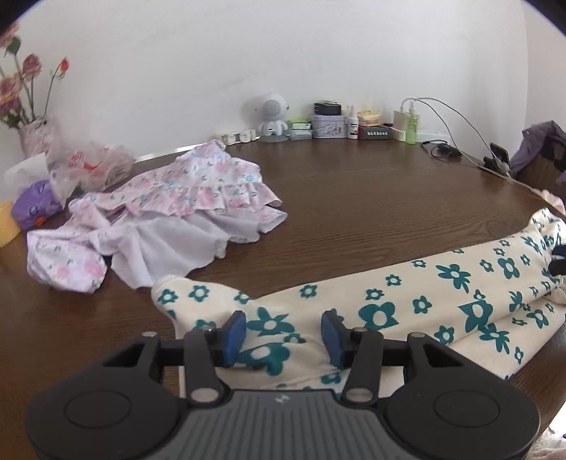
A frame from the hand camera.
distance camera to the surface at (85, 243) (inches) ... 9.6
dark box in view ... True.
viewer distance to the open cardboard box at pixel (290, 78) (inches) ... Not in view.
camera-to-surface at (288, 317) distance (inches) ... 6.1
